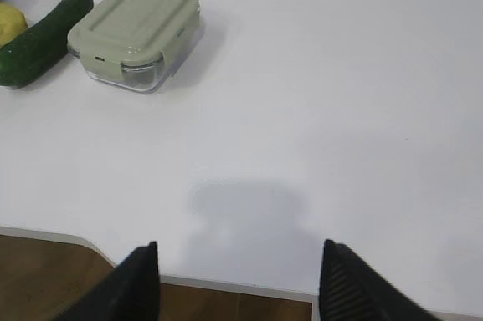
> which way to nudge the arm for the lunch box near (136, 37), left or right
That's left.
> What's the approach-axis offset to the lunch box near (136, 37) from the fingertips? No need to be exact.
Roughly 13 inches ahead of the tips.
